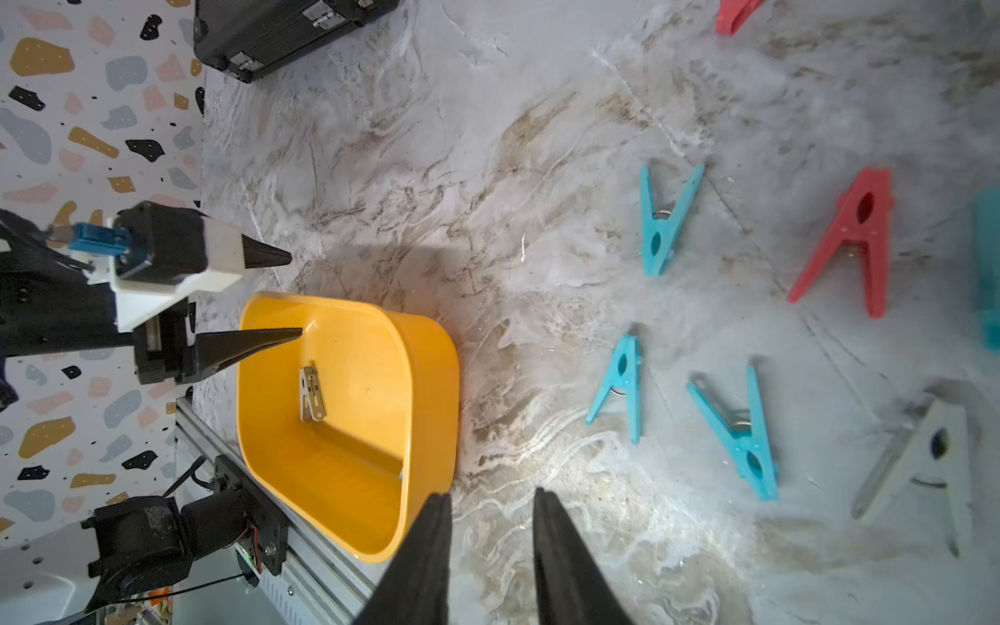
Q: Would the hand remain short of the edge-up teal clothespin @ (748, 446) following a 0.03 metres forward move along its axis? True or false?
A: true
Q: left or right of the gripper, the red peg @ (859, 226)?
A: right
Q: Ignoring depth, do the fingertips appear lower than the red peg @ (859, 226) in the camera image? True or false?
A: true
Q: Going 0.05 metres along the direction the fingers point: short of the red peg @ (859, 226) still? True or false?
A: true
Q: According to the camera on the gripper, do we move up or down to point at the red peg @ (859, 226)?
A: up
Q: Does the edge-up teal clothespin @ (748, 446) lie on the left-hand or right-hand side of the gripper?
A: right
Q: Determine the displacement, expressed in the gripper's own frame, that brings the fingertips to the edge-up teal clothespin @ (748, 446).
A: 0.118 metres to the right, 0.038 metres down and 0.058 metres forward
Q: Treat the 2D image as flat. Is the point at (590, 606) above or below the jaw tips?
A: below
